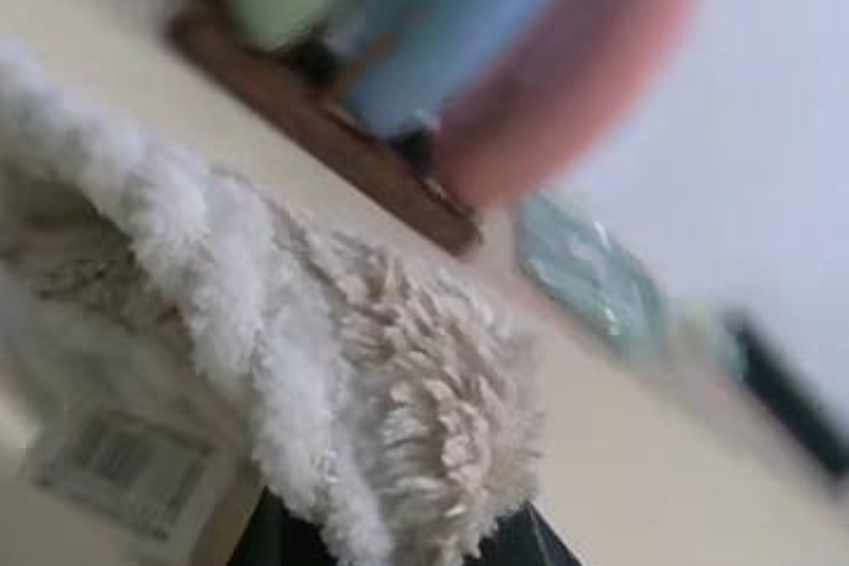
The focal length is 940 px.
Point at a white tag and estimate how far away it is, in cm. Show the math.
Pixel: (156, 479)
Edge pixels: (104, 515), (155, 425)
Size in pixels = sqrt((155 - 104)**2 + (515 - 425)**2) = 103 px
Real size ~ 1.1 cm
Depth = focal length * real size / size in pixels = 940 * 1.1 / 103 = 10.0 cm
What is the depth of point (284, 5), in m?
0.432
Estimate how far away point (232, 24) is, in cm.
46.0
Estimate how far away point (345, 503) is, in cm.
6.8
